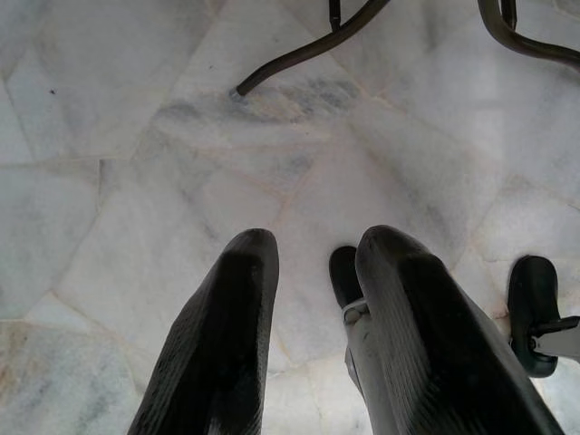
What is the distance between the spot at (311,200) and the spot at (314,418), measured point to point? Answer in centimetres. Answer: roughly 39.0 cm
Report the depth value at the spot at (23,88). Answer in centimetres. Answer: roughly 80.3 cm
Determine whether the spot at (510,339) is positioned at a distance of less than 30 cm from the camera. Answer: nope
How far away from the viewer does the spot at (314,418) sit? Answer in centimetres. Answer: roughly 65.5 cm
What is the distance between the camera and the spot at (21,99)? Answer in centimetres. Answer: roughly 79.7 cm
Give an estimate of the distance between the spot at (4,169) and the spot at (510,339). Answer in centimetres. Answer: roughly 103.2 cm
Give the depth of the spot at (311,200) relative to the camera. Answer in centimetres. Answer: roughly 68.1 cm
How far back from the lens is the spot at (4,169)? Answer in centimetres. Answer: roughly 76.6 cm
